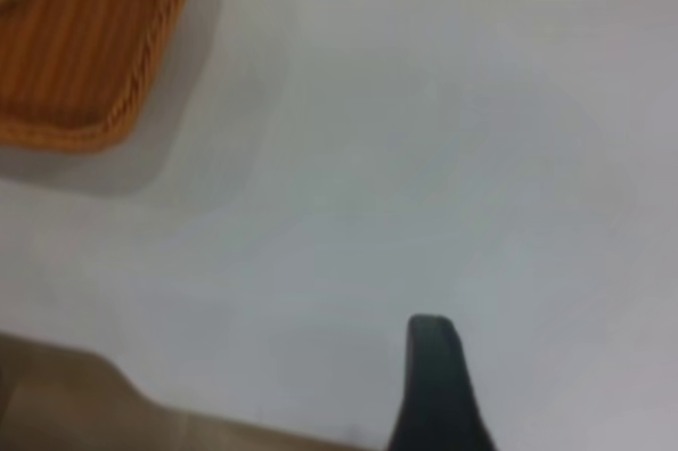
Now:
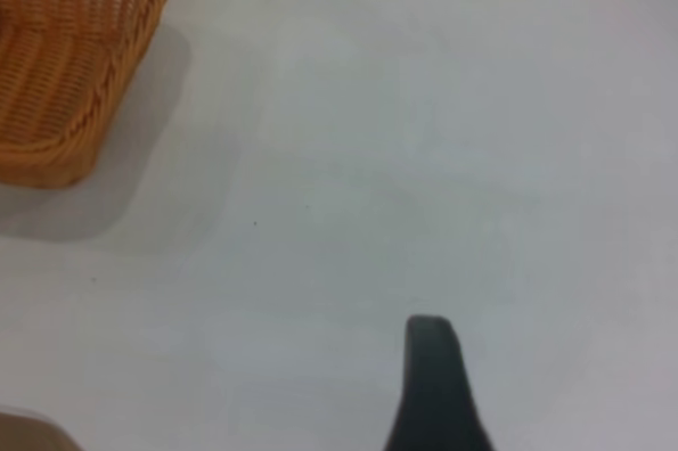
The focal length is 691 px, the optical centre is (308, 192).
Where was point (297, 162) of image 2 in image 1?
[324, 118]
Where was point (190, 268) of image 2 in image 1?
[224, 223]
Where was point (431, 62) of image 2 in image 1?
[463, 7]
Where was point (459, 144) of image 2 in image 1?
[483, 99]
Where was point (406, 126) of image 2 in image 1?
[432, 80]
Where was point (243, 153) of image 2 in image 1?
[273, 108]
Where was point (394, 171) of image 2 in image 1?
[417, 128]
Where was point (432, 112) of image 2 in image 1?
[459, 64]
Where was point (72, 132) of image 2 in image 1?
[113, 118]
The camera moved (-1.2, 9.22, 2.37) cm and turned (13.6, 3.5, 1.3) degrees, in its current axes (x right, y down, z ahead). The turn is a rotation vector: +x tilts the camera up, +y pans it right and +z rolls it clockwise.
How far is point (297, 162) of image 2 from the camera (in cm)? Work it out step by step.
In image 1: (324, 118)
Lens distortion: small
Corrected for the turn = (324, 118) rotated by (-13.6, -3.5, -1.3) degrees = (282, 283)
Disparity in y = 283 - 162 = 121 px
Pixels from centre = 283 - 192 = 91 px
Depth = (focal length × move down - pixels from centre × move ahead) / disparity = (691 × 9.22 - 91 × 2.37) / 121 = (6371.02 - 215.67) / 121 = 6155.35 / 121 = 50.9 cm
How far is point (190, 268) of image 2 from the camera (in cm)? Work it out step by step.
In image 1: (224, 223)
Lens distortion: small
Corrected for the turn = (224, 223) rotated by (-13.6, -3.5, -1.3) degrees = (179, 396)
Disparity in y = 396 - 268 = 128 px
Pixels from centre = 396 - 192 = 204 px
Depth = (focal length × move down - pixels from centre × move ahead) / disparity = (691 × 9.22 - 204 × 2.37) / 128 = (6371.02 - 483.48) / 128 = 5887.54 / 128 = 46.0 cm
